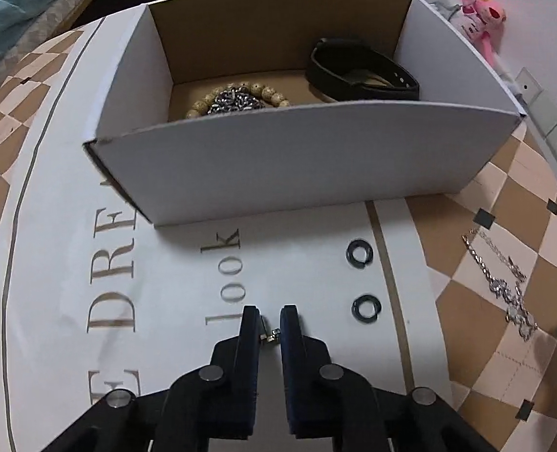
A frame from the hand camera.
Looking at this photo, is the surface at 85,167 or the table located at 485,368 farther from where the picture was taken? Return JSON. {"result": "surface at 85,167"}
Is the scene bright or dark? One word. Bright
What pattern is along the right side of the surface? brown and cream checks
What's the distance to the surface at 445,394 from the camera position (inches)? Return JSON. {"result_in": 4.4}
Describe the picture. A black gripper reaches over a white and brown checked surface with printed letters, near an open white box holding a beaded item and a black ring-shaped object, with small black rings and a silvery chain-like piece lying nearby.
Find the depth of the surface at 164,133. Give it in inches. Return JSON. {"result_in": 3.4}
